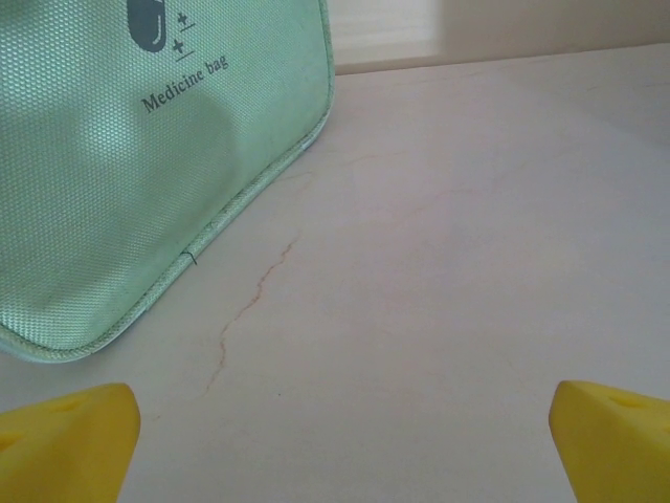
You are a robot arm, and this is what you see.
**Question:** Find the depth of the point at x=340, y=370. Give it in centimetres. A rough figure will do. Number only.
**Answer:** 18

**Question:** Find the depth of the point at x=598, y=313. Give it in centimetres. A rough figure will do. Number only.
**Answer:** 18

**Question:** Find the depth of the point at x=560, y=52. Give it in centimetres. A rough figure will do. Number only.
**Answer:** 40

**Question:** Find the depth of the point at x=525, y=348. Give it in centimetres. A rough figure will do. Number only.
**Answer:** 17

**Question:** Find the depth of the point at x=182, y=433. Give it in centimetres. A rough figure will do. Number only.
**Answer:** 17

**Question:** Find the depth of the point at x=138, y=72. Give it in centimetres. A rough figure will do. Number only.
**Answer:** 17

